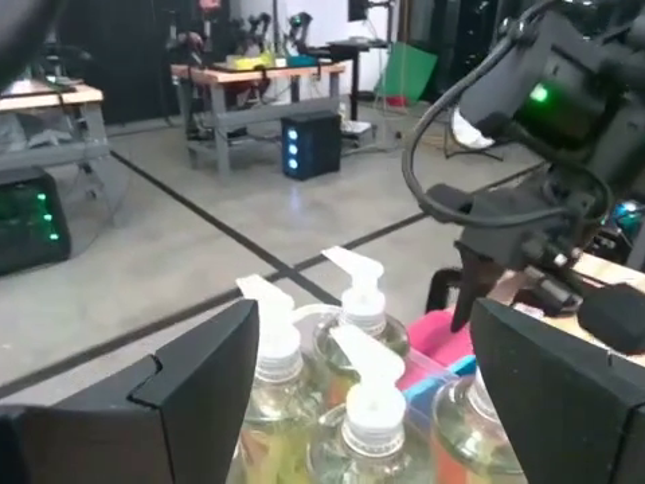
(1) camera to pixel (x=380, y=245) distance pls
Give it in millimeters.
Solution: roughly 2600 mm
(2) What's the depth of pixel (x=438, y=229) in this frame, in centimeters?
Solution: roughly 279.6 cm
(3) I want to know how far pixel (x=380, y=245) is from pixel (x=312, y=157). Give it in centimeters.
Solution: roughly 126.9 cm
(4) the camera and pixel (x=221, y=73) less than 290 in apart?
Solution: yes
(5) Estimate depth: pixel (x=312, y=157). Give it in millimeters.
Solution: roughly 3564 mm
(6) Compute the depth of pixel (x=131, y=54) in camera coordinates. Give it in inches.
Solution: roughly 169.6 in
